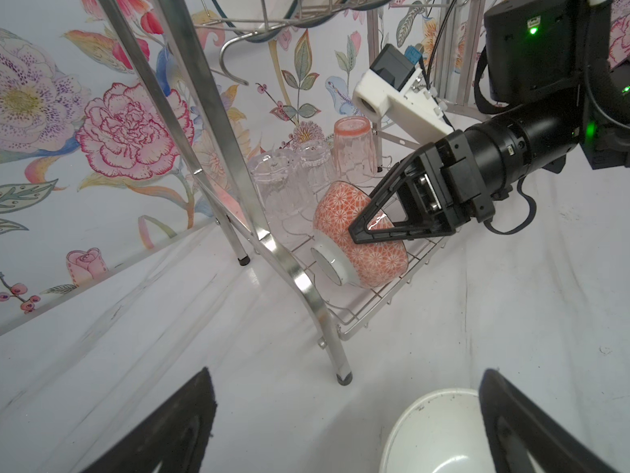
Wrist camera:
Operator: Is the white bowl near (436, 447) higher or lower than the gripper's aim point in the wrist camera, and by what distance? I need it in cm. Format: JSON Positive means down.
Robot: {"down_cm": 15.5}
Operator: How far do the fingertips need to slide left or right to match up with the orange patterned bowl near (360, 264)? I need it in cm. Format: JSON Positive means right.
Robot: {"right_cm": 1.5}
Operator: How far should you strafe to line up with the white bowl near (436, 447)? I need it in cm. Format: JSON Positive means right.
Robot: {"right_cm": 7.3}
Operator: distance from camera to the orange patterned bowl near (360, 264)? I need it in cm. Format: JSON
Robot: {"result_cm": 24.2}
